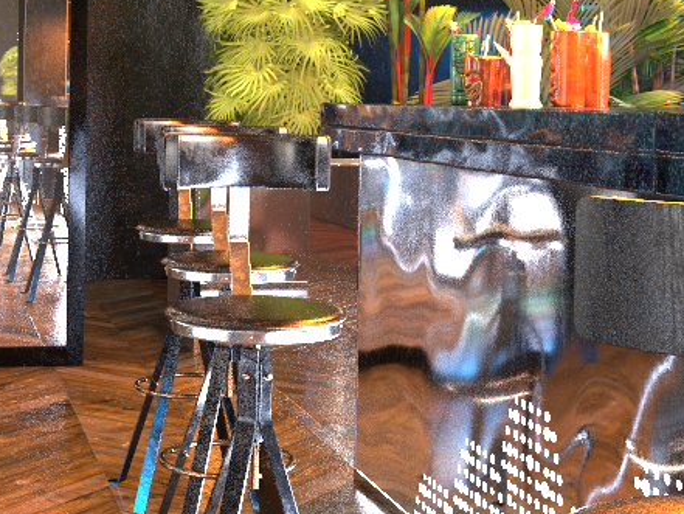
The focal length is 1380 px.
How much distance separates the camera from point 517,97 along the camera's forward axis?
3.49 m

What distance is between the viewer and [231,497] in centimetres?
246

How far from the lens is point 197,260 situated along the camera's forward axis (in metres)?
3.13

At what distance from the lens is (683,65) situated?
746 centimetres

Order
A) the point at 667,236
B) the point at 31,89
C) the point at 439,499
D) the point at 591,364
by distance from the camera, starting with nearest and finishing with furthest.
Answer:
the point at 667,236 → the point at 591,364 → the point at 439,499 → the point at 31,89

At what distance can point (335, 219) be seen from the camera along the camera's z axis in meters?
6.49

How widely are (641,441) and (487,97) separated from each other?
4.11 feet

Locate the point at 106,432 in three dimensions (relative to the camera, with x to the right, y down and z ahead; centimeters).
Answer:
(-83, 61, 484)

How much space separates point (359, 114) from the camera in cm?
390

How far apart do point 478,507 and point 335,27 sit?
3584mm

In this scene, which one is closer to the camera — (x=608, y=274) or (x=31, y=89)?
(x=608, y=274)

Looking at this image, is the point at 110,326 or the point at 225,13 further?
the point at 110,326

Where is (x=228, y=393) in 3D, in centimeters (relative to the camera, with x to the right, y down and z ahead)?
(-27, 32, 325)

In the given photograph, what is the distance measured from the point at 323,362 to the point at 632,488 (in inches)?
141

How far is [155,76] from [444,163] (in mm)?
5648

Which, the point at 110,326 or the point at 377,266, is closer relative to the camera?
the point at 377,266

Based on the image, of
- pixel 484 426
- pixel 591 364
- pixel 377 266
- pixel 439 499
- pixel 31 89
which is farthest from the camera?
pixel 31 89

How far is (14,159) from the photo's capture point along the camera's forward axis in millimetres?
5814

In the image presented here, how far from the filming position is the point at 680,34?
6.90m

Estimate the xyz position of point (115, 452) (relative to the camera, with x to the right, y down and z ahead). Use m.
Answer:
(-0.75, 0.65, 4.57)

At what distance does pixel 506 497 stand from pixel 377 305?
98 centimetres

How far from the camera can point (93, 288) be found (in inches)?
329

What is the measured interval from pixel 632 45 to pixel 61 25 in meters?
3.00
